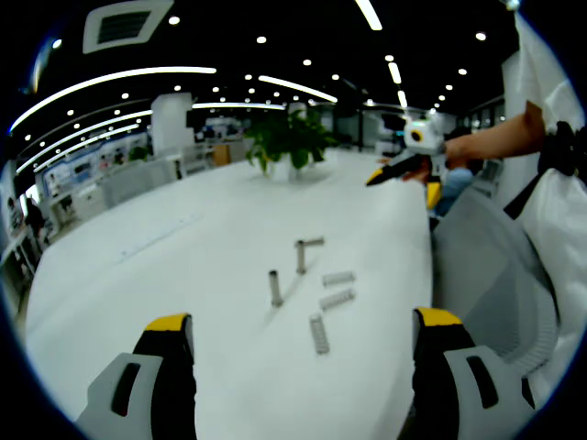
please estimate depth for the pins near (273,289)
Measure in inches.
Answer:
9
Distance of the surface at (341,125) relative to the pins near (273,289) in inches?
Answer:
232
how far away is the surface at (276,90) from the camera in this shot
Measure in inches.
Answer:
205
How far are the surface at (141,193) and the surface at (341,368) from each other in inches?
Answer:
45
What's the depth to the surface at (227,266) in inches?
Answer:
13
how much further is the surface at (341,125) than the surface at (414,257) from the cam
Measure in inches.
Answer:
189
distance the surface at (276,90) and the surface at (227,266)
Measure in inches.
Answer:
260
